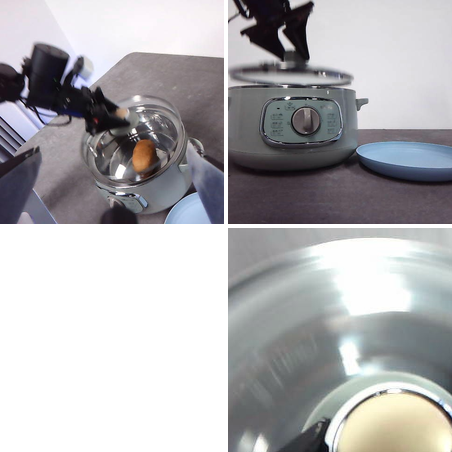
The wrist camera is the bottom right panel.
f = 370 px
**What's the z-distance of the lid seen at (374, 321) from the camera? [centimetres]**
~20.4 cm

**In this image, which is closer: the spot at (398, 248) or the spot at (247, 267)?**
the spot at (398, 248)

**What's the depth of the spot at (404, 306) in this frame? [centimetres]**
~20.1 cm

